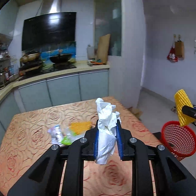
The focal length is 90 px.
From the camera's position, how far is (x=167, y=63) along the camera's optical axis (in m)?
1.492

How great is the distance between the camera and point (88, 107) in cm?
46.5

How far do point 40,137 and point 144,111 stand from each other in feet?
5.322

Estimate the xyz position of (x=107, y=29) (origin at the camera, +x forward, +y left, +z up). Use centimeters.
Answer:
(95.4, -10.3, 87.6)

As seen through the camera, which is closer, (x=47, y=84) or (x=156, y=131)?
(x=47, y=84)

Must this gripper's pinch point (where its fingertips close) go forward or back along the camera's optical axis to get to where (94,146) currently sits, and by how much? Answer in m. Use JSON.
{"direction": "back", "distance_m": 0.058}

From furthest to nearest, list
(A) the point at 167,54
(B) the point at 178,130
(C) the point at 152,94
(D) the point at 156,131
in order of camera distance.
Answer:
(C) the point at 152,94 → (A) the point at 167,54 → (D) the point at 156,131 → (B) the point at 178,130

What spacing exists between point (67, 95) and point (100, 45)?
79.0 centimetres

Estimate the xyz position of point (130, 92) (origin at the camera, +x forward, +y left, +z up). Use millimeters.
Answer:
(1066, -384, 69)

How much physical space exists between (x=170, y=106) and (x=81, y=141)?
2179mm

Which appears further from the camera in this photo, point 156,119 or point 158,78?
point 158,78

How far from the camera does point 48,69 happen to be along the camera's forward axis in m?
1.025

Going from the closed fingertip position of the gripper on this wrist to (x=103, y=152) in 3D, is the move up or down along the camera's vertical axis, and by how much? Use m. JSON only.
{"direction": "down", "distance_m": 0.019}

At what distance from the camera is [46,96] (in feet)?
3.018

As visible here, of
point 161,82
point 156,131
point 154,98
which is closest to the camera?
point 156,131

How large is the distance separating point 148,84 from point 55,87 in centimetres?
216.7

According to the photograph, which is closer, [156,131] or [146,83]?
[156,131]

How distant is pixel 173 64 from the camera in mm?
1349

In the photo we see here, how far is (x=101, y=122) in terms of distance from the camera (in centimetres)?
10.2

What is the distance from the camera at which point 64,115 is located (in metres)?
0.408

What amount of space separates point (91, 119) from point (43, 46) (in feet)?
4.561

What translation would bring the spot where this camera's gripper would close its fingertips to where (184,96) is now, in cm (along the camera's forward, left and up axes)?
(0.6, -17.0, 4.2)

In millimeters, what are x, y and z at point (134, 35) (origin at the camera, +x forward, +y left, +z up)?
(765, -372, 669)

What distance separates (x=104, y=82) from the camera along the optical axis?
1.176 m

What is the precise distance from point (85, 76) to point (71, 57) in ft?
1.983

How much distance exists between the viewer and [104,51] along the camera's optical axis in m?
1.051

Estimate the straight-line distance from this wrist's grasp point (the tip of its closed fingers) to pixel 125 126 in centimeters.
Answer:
23.7
